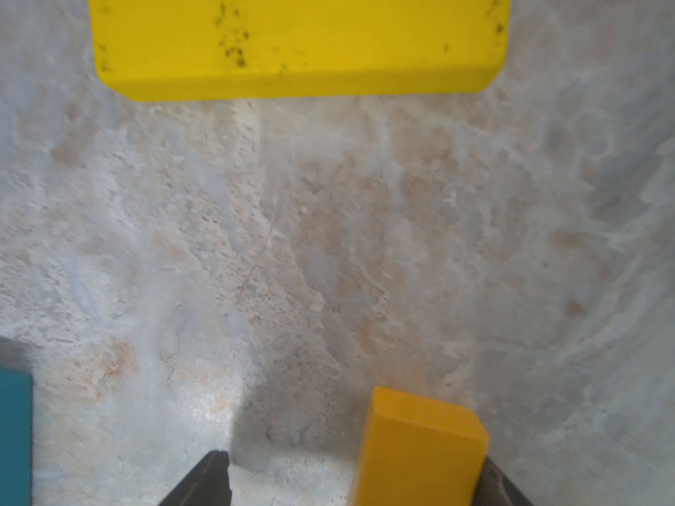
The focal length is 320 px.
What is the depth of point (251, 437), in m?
0.101
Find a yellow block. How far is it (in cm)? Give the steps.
Pixel: (192, 38)
Endpoints: (93, 39), (506, 39)
Span in pixels = 506 − 93 = 413 px
Real span ≈ 9.2 cm
Depth = focal length × real span ÷ span in pixels = 320 × 9.2 ÷ 413 = 7.1 cm
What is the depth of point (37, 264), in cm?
9.8
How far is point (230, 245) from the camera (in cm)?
9.2
